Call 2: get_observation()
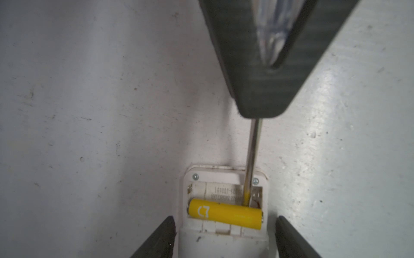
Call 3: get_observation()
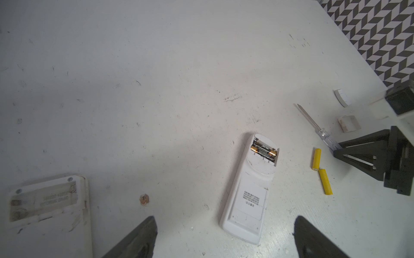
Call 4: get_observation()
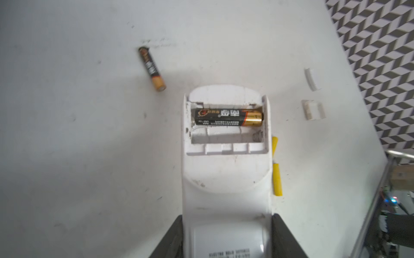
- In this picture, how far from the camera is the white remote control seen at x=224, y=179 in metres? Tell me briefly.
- I'd estimate 0.080 metres.
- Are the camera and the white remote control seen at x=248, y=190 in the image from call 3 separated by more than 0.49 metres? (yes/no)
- No.
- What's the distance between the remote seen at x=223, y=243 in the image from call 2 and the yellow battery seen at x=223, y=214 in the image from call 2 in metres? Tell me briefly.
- Somewhere around 0.017 metres.
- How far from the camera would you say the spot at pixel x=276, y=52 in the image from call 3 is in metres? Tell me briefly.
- Its depth is about 0.372 metres.
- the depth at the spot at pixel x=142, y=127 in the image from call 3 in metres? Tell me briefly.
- I'd say 0.205 metres.
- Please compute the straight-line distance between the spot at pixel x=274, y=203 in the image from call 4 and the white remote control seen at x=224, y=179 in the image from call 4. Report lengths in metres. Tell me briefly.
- Around 0.163 metres.
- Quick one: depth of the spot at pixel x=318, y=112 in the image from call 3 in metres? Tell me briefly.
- Roughly 0.338 metres from the viewpoint.
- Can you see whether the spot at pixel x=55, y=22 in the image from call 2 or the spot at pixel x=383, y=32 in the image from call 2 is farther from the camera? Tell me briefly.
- My answer is the spot at pixel x=55, y=22 in the image from call 2.
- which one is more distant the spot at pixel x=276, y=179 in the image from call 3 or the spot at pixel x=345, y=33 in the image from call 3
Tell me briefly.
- The farther one is the spot at pixel x=345, y=33 in the image from call 3.
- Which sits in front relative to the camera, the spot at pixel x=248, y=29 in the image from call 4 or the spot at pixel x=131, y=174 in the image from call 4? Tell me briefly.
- It's the spot at pixel x=131, y=174 in the image from call 4.
